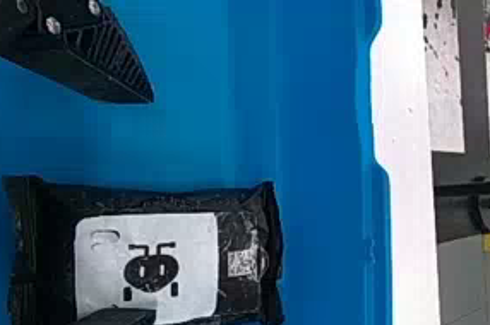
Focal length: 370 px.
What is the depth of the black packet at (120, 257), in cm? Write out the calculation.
True span: about 12.9 cm
Edges: (16, 260), (281, 254)
Span in the image = sqrt((281 - 16)^2 + (260 - 254)^2) = 265 px
Depth = focal length * true span / span in the image = 370 * 12.9 / 265 = 18.0 cm
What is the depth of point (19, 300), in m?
0.149
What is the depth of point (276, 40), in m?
0.256
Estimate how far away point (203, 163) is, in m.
0.224
